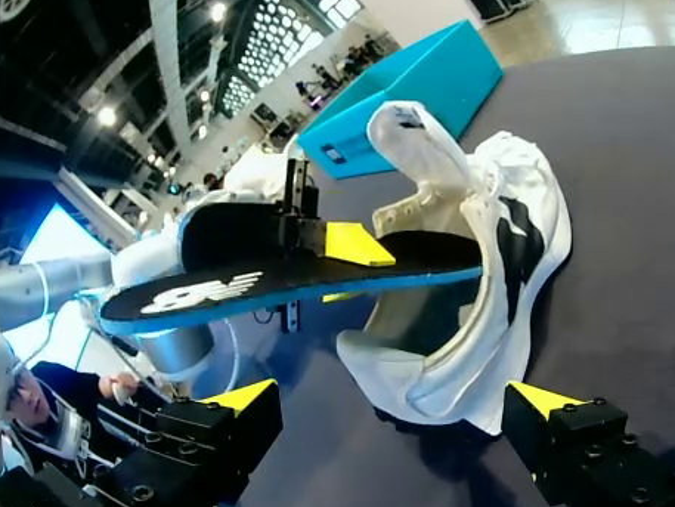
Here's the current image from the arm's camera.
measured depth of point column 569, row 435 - 2 inches.
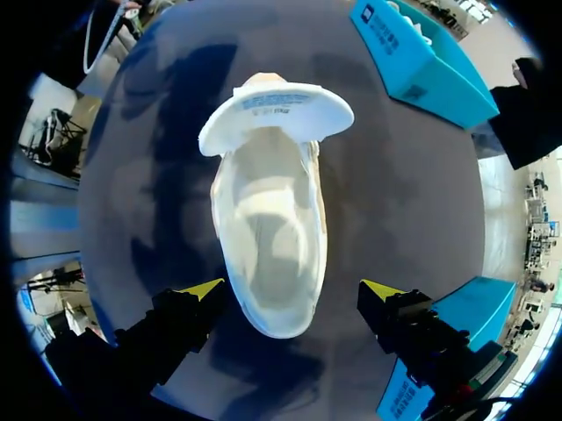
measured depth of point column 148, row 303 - 8 inches.
